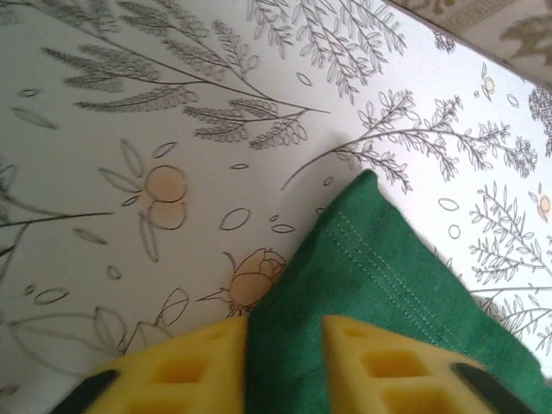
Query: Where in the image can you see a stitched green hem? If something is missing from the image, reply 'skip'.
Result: (379, 260)
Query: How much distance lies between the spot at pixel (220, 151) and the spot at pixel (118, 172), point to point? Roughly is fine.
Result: 3 centimetres
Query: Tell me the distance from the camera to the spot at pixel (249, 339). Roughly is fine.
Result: 10 centimetres
